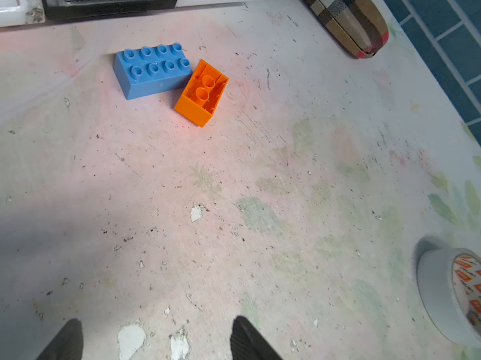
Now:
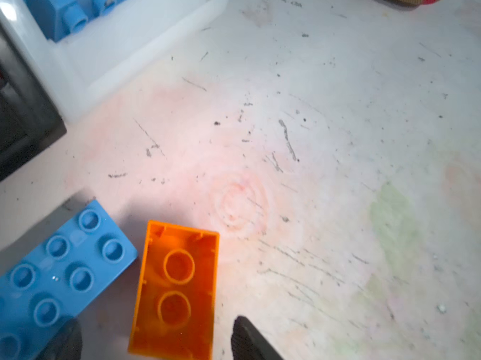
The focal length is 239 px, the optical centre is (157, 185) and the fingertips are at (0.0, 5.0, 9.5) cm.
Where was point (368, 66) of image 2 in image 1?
[319, 70]
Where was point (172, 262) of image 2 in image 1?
[206, 78]
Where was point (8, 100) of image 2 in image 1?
out of view
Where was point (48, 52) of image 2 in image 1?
out of view
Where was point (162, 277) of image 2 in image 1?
[200, 81]
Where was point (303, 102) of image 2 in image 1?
[281, 67]
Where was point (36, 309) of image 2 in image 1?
[150, 65]
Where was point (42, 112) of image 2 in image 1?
out of view
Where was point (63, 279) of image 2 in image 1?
[162, 61]
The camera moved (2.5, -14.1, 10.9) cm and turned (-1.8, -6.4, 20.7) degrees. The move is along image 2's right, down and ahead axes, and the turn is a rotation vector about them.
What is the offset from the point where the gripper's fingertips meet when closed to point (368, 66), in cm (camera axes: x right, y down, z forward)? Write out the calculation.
Same point in image 1: (319, 70)
Lens distortion: small
With the camera's turn undone = (319, 70) rotated by (1.8, 6.4, -20.7) degrees = (305, -9)
Parallax in y = -9 - 66 = -75 px
Pixels from centre = -9 - 185 = -194 px
Depth = (focal length * move down - pixels from centre * move ahead) / parallax = (239 * (-14.1) - (-194) * 10.9) / (-75) = (-3369.9 - (-2114.6)) / (-75) = -1255.3 / (-75) = 16.7 cm
Right of the camera ~ 14.8 cm
Down from the camera ~ -7.9 cm
Offset = (right, down, depth) - fingertips = (14.8, -7.9, 16.7) - (0.0, 5.0, 9.5) = (14.8, -12.9, 7.2) cm
Between the fingers? no
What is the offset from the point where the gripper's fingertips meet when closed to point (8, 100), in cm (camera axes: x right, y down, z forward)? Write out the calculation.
Same point in image 1: out of view, so can't triangulate
Estimated depth ~ 9.1 cm
Right of the camera = (x - centre x) * depth / focal length = (8 - 157) * 9.1 / 239 = -5.7 cm
Down from the camera = (y - centre y) * depth / focal length = (100 - 185) * 9.1 / 239 = -3.2 cm
Offset = (right, down, depth) - fingertips = (-5.7, -3.2, 9.1) - (0.0, 5.0, 9.5) = (-5.7, -8.2, -0.4) cm
Between the fingers? no
